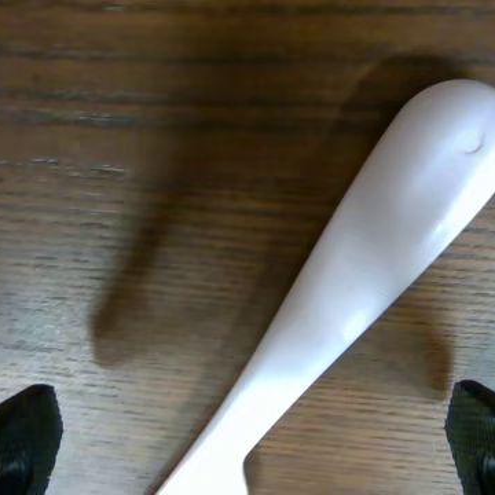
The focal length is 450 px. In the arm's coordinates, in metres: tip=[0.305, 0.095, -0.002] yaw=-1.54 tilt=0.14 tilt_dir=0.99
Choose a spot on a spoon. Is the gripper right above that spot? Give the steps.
Spoon: at (437, 167)
Spot straight below the gripper: (256, 388)
Error right in the picture ≈ 0.031 m
Error up in the picture ≈ 0.052 m
Picture right, in the arm's axes = (cos(yaw), sin(yaw)) = (cos(-1.54), sin(-1.54)) = (0.031, -1.000)
Picture up, in the arm's axes = (-sin(yaw), cos(yaw)) = (1.000, 0.031)
Move = error right × picture right + error up × picture up = 0.031 × (0.031, -1.000) + 0.052 × (1.000, 0.031) = (0.053, -0.029) m
New position = tip + move = (0.305, 0.095) + (0.053, -0.029) = (0.358, 0.066) m
Distance to move = √(0.053² + (-0.029)²) = 0.060 m
Lined up (within 0.02 m)? 0.060 ≥ 0.02, so no
